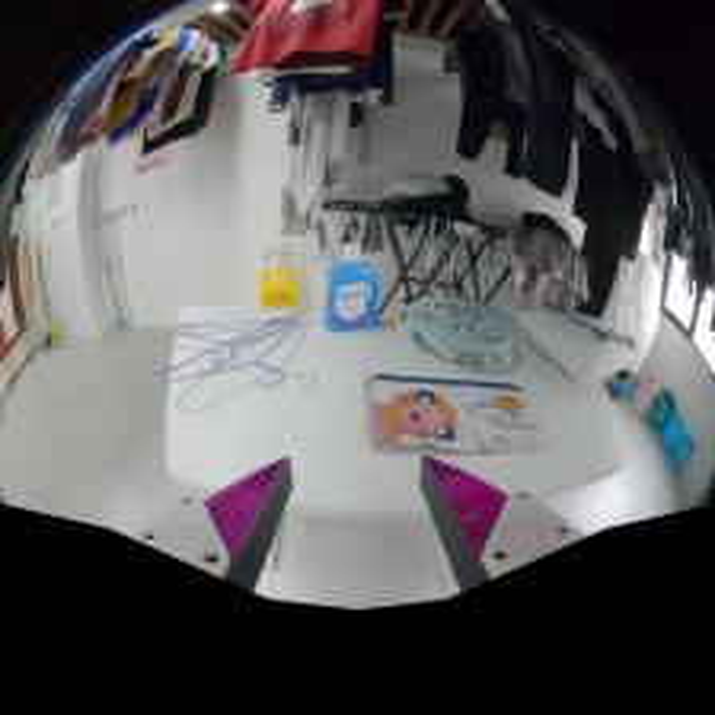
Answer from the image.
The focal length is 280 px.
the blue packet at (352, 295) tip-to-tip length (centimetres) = 22
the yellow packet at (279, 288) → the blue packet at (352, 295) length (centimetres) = 106
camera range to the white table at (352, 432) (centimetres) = 45
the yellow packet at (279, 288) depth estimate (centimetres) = 162
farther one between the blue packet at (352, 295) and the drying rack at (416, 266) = drying rack
